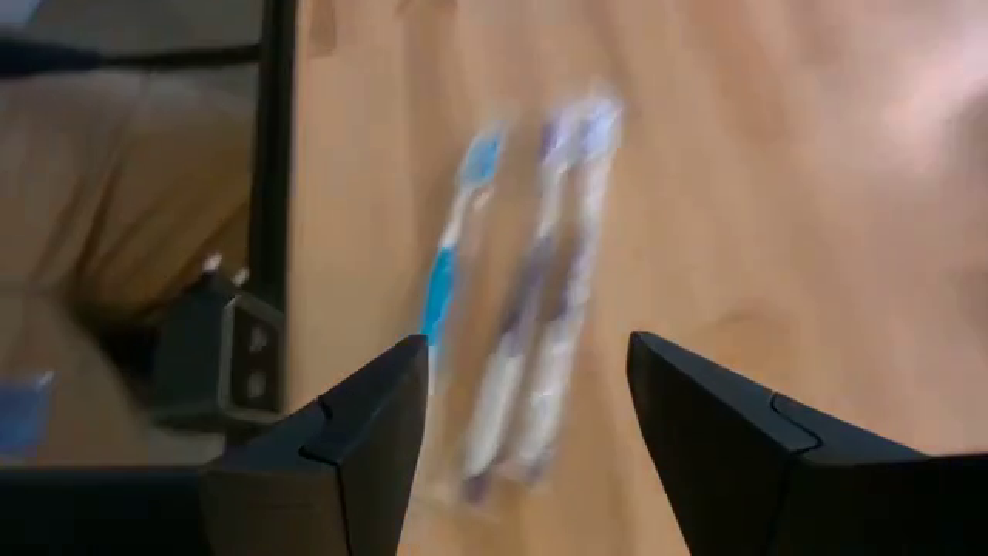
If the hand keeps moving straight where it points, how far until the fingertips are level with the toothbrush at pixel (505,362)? 95 mm.
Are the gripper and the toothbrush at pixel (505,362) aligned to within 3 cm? No.
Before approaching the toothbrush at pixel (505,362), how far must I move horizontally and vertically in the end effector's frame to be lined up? 5 mm left / 56 mm down.
